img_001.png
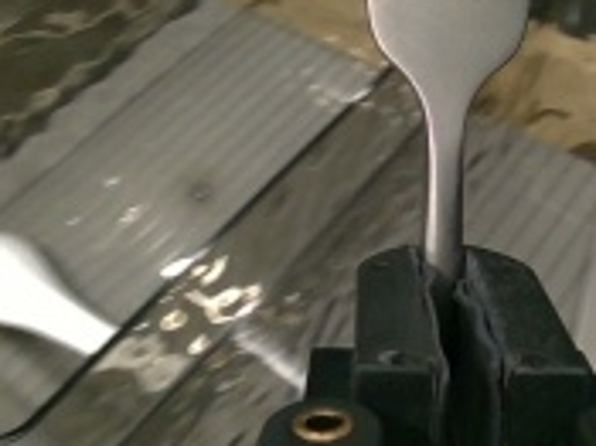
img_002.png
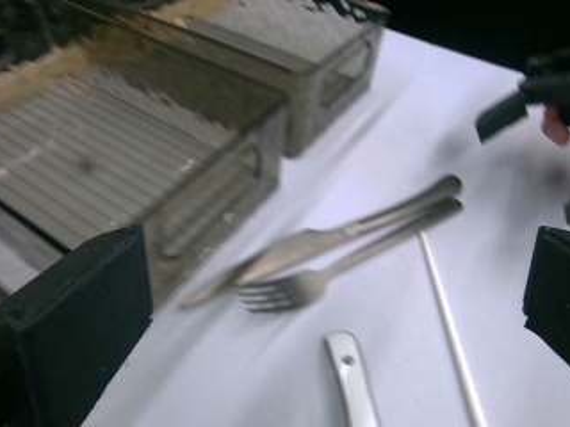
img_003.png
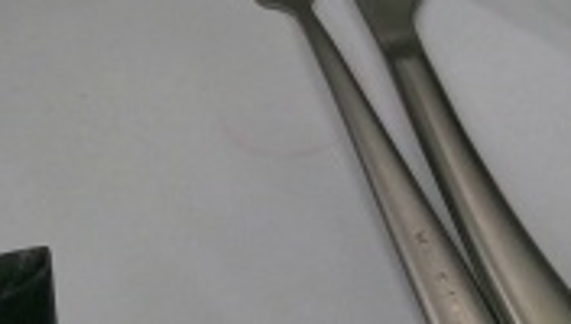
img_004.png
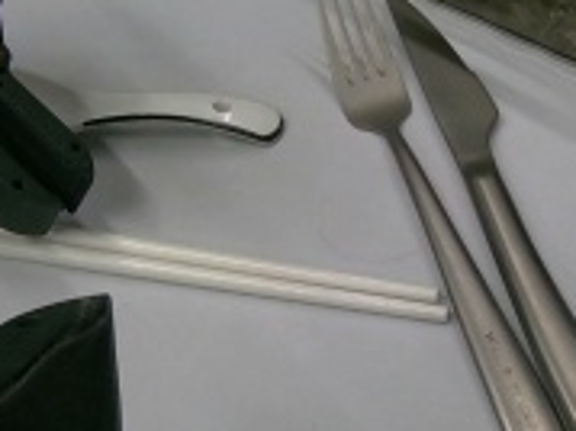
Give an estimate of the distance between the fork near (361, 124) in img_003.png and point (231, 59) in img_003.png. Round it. 5 centimeters.
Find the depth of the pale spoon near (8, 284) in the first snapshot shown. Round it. 31 centimeters.
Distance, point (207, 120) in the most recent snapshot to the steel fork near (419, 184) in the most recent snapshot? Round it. 8 centimeters.
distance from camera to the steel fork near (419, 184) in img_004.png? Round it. 21 centimeters.
